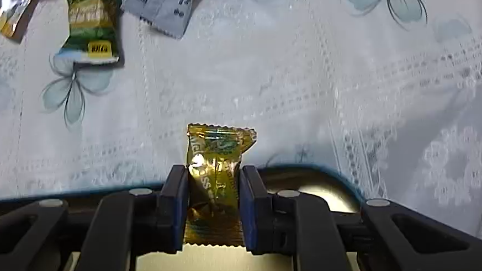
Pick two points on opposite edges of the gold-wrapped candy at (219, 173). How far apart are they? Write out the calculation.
True size ≈ 4.3 cm
Opposite edges: (217, 244), (221, 126)
Apparent size = √((221 - 217)² + (244 - 126)²) = 118 px
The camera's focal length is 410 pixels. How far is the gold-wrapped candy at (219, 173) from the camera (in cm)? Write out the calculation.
Depth = focal length · true size / apparent size = 410 · 4.3 / 118 = 14.9 cm
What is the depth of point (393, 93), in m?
0.227
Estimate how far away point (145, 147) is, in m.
0.270
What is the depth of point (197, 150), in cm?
14.6
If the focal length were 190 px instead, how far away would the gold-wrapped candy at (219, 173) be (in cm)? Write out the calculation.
Depth = focal length · true size / apparent size = 190 · 4.3 / 118 = 6.9 cm
